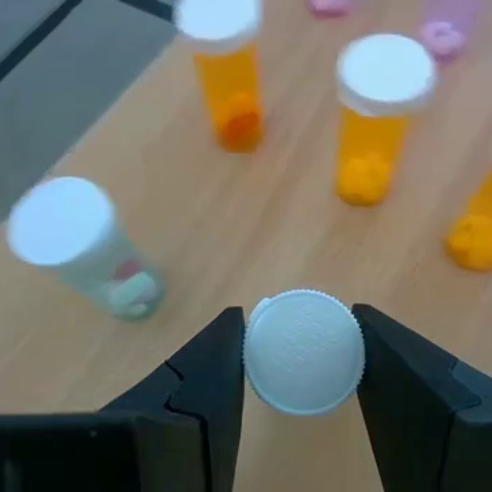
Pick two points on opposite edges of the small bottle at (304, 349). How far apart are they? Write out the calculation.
True span ≈ 2.5 cm
Opposite edges: (304, 290), (304, 414)
Span in pixels = 414 - 290 = 124 px
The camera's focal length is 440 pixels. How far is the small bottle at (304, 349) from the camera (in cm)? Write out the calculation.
Depth = focal length × true span / span in pixels = 440 × 2.5 / 124 = 8.9 cm
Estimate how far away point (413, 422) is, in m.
0.069
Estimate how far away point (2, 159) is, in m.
1.418
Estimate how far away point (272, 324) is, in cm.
9.4
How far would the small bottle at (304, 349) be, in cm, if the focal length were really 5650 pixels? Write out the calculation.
Depth = focal length × true span / span in pixels = 5650 × 2.5 / 124 = 113.9 cm
